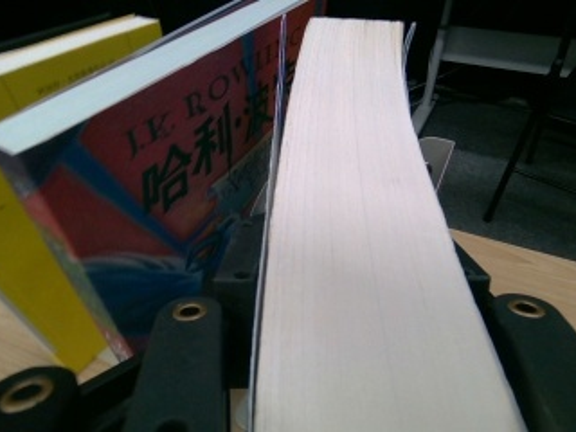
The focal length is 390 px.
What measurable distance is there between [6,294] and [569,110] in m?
1.255

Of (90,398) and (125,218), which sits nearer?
(90,398)

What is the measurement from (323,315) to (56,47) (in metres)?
0.206

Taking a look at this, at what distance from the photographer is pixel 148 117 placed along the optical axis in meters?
0.126

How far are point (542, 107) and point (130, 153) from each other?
125.4 centimetres

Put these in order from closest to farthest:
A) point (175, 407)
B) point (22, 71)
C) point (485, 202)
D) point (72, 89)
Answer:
point (175, 407) → point (72, 89) → point (22, 71) → point (485, 202)

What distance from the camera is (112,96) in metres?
0.116

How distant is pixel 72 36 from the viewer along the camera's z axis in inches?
8.22

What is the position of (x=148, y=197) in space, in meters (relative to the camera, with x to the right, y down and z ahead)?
(-0.049, -0.007, 0.138)

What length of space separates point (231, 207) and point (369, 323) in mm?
135

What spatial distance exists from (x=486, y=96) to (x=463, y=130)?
335 millimetres

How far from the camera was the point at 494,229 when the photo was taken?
50.45 inches

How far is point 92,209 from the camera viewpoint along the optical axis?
11.9cm

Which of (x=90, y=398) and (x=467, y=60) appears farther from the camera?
(x=467, y=60)

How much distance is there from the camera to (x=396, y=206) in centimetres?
8.6

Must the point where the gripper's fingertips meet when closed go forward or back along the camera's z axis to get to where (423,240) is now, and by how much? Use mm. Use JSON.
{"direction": "back", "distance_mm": 34}

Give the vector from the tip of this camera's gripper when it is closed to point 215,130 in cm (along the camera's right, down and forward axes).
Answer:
(-4.1, -4.1, 4.5)

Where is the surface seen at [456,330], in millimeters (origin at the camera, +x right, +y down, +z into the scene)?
(27, 18, 62)

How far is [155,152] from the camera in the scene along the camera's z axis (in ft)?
0.437

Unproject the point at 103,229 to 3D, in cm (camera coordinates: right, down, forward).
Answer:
(-5.8, 0.4, 12.6)

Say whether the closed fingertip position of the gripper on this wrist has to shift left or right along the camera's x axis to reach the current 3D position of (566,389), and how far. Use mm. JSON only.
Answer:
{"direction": "right", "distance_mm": 26}

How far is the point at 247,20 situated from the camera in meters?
0.166

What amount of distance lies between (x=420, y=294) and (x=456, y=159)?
1.674 m

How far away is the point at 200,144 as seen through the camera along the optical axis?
15.2cm

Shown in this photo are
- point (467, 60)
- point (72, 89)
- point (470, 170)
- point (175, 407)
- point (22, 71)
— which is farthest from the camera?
point (467, 60)

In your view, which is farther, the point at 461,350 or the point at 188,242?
the point at 188,242

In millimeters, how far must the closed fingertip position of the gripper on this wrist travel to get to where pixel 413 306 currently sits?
48
